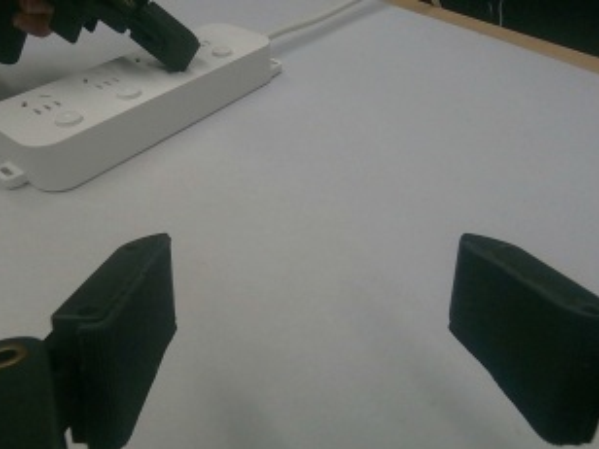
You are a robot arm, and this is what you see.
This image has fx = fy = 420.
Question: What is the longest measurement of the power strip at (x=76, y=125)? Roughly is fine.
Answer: About 8 in

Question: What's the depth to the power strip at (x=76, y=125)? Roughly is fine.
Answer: About 9 in

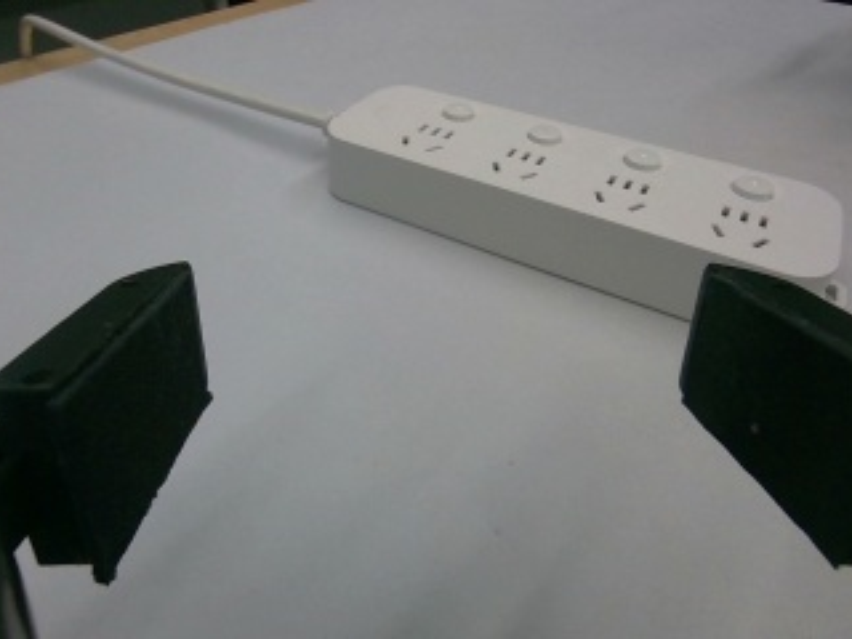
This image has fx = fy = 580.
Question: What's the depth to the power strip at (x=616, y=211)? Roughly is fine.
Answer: About 8 in

